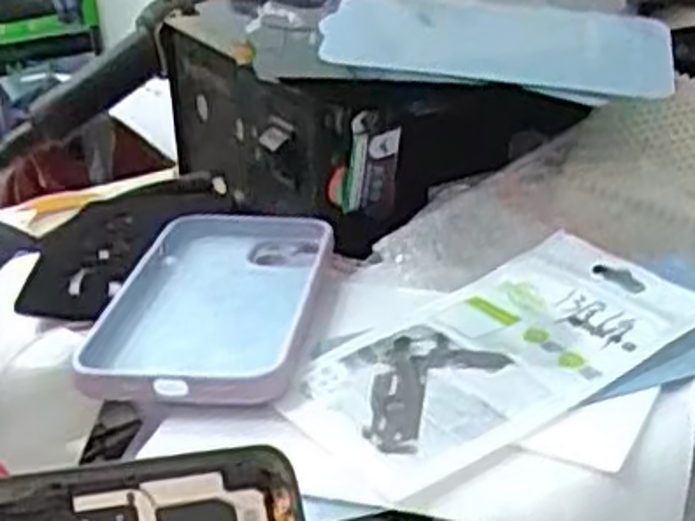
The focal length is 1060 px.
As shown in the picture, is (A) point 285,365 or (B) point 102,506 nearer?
(B) point 102,506

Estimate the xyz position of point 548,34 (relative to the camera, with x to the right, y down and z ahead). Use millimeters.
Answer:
(90, -102, 477)

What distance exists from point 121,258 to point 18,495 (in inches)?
11.81

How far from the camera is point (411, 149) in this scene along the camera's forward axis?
48.6cm

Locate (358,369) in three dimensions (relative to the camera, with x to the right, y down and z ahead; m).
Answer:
(0.004, 0.038, 0.369)

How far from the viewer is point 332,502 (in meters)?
0.317

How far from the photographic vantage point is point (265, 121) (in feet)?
1.773

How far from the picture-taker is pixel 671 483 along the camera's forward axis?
1.044 ft

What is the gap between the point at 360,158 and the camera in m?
0.487

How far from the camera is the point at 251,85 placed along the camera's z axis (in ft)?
1.734

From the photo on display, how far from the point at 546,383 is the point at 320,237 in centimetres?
15.1

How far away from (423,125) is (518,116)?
42mm

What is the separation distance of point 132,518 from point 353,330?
0.217 metres

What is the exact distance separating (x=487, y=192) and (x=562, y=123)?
0.179 feet

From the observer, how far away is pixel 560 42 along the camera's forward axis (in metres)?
0.471

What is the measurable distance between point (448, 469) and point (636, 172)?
192 mm

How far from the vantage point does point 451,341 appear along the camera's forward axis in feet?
1.254

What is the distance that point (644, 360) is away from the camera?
0.361 m

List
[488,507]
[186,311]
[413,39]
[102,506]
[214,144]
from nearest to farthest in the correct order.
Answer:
1. [102,506]
2. [488,507]
3. [186,311]
4. [413,39]
5. [214,144]

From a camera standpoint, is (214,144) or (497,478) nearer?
(497,478)

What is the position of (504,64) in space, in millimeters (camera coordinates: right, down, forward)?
(68, -85, 460)

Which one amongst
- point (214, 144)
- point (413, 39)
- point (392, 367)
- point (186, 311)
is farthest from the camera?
point (214, 144)
